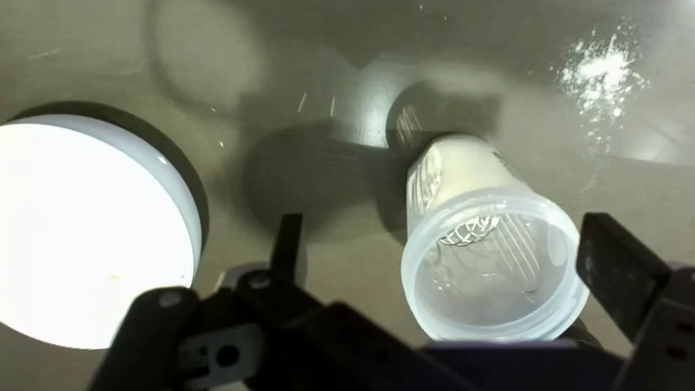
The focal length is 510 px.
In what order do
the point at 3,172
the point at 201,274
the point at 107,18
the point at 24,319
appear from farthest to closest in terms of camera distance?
the point at 201,274 > the point at 24,319 > the point at 107,18 > the point at 3,172

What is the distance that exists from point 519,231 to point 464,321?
0.237 ft

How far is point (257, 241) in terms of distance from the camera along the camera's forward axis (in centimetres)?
39.6

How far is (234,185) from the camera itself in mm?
376

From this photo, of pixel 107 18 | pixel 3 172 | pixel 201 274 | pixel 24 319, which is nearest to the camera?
pixel 3 172

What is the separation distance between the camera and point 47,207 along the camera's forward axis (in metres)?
0.313

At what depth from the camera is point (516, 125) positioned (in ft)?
1.147

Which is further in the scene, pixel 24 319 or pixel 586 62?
pixel 24 319

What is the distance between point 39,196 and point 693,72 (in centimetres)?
42.4

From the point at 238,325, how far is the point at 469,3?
0.893 ft

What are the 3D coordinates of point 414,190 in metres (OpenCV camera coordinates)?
(0.043, -0.003, 0.324)

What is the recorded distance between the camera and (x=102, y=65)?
0.339 meters

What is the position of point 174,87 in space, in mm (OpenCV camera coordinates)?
(-118, -74, 344)

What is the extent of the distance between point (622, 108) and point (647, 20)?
0.189 feet

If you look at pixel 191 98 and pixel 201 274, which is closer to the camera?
pixel 191 98

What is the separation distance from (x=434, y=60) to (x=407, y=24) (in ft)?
0.096

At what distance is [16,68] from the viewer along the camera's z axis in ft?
1.121

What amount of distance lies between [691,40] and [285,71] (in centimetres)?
26.3

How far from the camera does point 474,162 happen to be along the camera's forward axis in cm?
29.0

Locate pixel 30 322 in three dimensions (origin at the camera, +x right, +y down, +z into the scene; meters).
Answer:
(-0.219, 0.087, 0.352)

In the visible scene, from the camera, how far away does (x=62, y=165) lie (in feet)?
0.980

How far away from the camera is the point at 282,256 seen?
132 millimetres

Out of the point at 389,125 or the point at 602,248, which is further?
the point at 389,125
